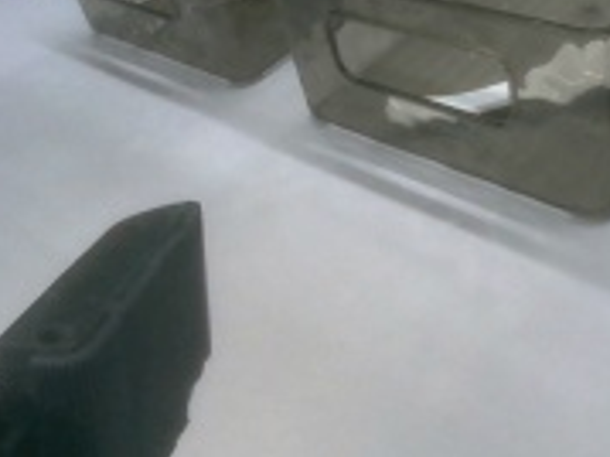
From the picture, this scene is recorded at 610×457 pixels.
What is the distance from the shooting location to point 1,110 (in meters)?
0.413

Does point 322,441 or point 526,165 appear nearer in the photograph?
point 322,441

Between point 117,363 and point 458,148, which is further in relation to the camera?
point 458,148

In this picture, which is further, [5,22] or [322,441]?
[5,22]

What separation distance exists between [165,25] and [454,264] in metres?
0.216

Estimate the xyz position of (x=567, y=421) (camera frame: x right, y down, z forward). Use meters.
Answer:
(0.073, 0.054, 0.202)

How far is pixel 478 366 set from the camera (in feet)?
0.728

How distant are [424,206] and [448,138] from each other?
1.08 inches

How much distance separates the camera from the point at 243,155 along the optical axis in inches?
13.06

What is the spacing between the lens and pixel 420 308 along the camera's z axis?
9.61 inches

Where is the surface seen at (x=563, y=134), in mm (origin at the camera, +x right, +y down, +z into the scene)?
(84, -30, 232)

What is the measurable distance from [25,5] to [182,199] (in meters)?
0.273

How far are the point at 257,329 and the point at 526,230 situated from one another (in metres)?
0.100

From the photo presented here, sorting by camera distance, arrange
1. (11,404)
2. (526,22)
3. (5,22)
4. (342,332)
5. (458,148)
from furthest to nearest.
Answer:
1. (5,22)
2. (458,148)
3. (342,332)
4. (526,22)
5. (11,404)

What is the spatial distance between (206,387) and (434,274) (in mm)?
84

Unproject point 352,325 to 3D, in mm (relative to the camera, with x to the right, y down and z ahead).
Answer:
(16, 32, 246)

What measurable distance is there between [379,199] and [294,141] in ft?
0.197

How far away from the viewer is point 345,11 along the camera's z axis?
0.269 meters

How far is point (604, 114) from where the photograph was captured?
21.8cm

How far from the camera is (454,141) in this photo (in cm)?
27.4

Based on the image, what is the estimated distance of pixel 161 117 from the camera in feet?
1.215

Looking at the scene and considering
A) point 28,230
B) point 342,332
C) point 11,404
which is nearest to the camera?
point 11,404

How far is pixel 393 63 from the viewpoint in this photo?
278 millimetres
